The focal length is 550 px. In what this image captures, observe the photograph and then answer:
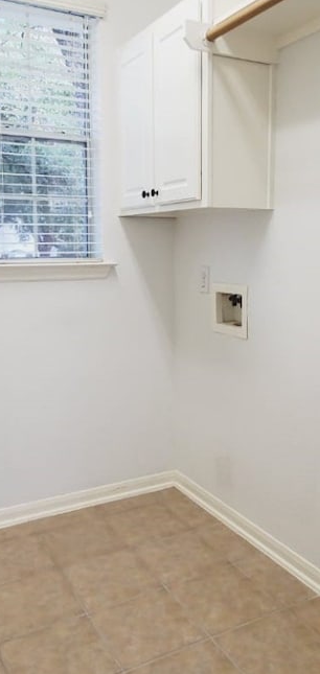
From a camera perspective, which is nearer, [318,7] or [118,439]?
[318,7]

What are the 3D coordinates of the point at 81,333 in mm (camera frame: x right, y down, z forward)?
(-392, -22, 2739)

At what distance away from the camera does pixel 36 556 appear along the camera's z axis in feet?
7.87

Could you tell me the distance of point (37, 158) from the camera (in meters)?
2.54

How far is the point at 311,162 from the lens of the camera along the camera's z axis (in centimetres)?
199

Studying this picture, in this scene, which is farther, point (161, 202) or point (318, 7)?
point (161, 202)

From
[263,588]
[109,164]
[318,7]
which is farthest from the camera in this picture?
[109,164]

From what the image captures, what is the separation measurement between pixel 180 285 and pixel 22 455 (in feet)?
3.82

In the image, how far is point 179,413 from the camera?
304 cm

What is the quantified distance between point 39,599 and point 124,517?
2.31 feet

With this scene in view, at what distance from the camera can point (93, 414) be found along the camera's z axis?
9.31 ft

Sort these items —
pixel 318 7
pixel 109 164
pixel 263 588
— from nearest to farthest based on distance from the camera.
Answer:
1. pixel 318 7
2. pixel 263 588
3. pixel 109 164

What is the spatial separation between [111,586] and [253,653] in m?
0.61

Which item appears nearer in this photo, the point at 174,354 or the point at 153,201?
the point at 153,201

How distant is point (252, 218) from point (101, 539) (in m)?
1.57

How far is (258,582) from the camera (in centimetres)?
220

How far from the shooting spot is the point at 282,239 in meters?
2.16

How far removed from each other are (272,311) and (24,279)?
44.6 inches

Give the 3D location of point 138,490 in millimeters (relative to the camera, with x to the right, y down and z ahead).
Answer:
(-117, 819, 3011)

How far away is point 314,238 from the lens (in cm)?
201

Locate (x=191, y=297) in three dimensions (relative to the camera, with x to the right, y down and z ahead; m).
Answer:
(0.16, -0.21, 2.83)

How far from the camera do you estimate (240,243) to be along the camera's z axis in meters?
2.42

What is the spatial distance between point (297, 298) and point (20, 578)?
5.10 ft
